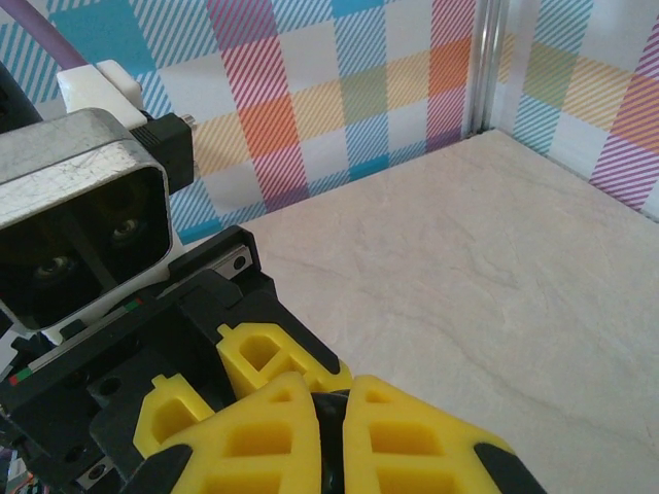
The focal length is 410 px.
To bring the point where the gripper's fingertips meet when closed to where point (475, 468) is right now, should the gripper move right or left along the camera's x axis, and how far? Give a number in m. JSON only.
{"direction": "right", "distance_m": 0.020}

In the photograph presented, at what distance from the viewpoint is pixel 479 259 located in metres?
0.552

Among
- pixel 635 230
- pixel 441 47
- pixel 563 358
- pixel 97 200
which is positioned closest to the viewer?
pixel 97 200

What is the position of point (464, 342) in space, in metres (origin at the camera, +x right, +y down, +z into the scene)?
(0.162, 0.109, 0.467)

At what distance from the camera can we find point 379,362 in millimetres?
463

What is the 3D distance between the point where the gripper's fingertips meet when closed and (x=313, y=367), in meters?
0.030

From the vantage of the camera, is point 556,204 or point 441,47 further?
point 441,47

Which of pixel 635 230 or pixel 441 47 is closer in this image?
pixel 635 230

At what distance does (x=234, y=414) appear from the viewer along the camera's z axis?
73 mm

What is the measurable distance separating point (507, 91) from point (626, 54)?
0.219m

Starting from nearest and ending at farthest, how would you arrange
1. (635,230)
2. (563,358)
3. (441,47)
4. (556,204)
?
1. (563,358)
2. (635,230)
3. (556,204)
4. (441,47)

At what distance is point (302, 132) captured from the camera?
68.3cm

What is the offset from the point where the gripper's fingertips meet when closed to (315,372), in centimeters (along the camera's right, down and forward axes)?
(-0.4, 0.2, 2.9)

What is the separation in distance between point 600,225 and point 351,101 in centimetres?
42.5

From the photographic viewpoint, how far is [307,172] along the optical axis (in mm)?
737

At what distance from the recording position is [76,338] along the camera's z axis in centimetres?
12.2

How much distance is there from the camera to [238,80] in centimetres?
58.8

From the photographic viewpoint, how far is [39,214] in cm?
7.4

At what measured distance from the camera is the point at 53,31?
122 millimetres

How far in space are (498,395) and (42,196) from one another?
1.465ft

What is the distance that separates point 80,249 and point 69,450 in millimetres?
72

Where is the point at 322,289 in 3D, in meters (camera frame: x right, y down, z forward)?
(-0.003, 0.056, 0.551)

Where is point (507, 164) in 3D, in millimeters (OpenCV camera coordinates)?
(315, -146, 696)

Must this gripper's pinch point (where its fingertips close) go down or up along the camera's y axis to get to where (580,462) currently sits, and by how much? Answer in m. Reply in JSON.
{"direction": "down", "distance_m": 0.161}

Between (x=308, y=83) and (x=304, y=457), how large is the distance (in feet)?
2.113

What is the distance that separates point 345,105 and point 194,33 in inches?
10.44

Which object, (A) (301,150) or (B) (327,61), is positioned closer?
(B) (327,61)
